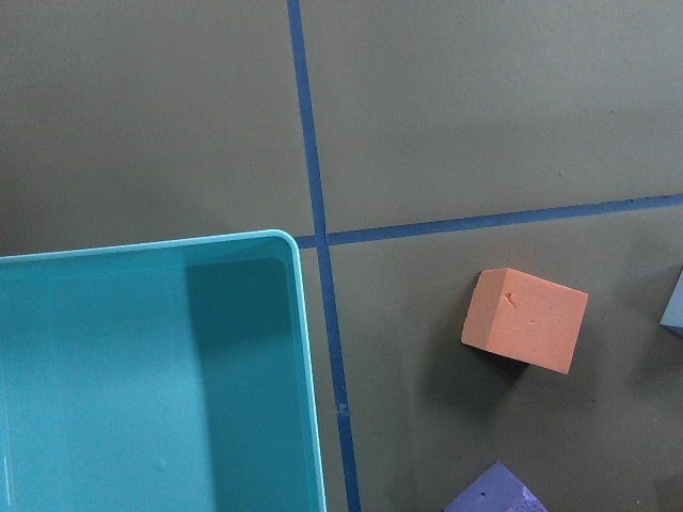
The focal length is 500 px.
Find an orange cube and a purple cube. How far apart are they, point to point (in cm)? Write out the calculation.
Orange cube: pixel (525, 317), depth: about 35.2 cm
Purple cube: pixel (496, 491), depth: about 37.4 cm
Offset across the image: about 13.4 cm
Depth offset = 37.4 - 35.2 = 2.2 cm
Total distance = sqrt(offset across the image^2 + depth offset^2) = sqrt(13.4^2 + 2.2^2) = 13.6 cm
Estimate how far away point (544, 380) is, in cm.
41.0
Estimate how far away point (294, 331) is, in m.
0.391
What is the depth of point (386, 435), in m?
0.397
